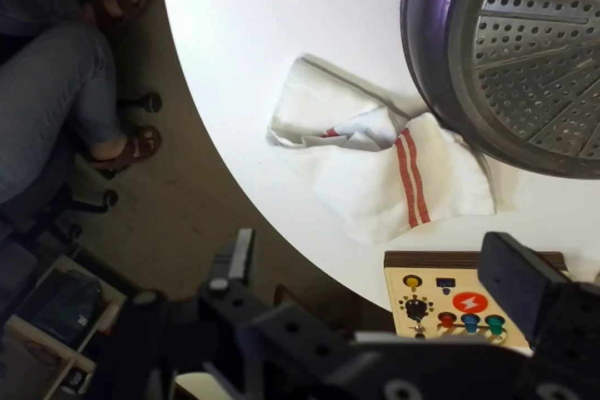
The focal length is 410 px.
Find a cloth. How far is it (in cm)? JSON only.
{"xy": [390, 168], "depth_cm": 39.1}
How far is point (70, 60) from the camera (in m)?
1.020
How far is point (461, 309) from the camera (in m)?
0.525
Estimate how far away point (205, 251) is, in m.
2.089
